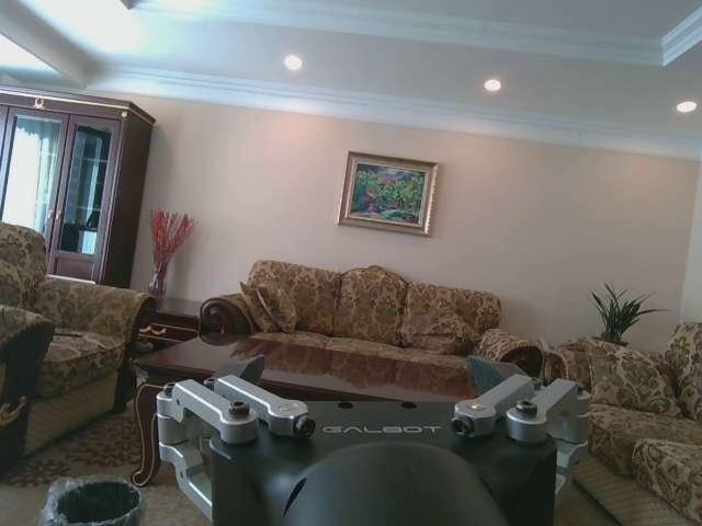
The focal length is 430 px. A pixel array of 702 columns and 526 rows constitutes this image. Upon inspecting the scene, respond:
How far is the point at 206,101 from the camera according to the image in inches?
142.56

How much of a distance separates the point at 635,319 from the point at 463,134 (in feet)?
6.30

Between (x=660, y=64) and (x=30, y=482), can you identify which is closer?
(x=30, y=482)

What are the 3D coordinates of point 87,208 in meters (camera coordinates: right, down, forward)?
(-2.010, -0.447, 3.323)

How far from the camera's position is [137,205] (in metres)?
3.56

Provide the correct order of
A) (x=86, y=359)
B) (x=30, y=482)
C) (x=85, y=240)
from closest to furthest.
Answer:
1. (x=30, y=482)
2. (x=86, y=359)
3. (x=85, y=240)

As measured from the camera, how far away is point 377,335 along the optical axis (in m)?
3.19

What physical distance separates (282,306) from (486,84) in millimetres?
2138

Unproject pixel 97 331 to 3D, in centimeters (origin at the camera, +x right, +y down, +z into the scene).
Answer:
(-126.0, 33.5, 216.7)

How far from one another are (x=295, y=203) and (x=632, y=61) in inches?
97.27

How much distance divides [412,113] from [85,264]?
2.85m

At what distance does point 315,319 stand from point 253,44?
6.546 feet

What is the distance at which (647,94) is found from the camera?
9.476 feet

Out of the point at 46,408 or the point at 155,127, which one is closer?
the point at 46,408

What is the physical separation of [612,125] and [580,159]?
13.62 inches

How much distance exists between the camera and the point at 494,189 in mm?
3494

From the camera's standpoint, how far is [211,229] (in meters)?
3.60

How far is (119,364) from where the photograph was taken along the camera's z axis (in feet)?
6.85

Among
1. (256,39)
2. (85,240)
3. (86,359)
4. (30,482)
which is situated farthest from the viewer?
(85,240)

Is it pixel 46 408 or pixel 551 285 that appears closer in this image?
pixel 46 408

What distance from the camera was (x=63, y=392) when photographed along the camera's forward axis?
176.1 cm

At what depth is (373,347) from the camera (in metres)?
2.91

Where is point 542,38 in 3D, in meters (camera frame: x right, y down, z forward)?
(1.182, -1.360, 2.536)
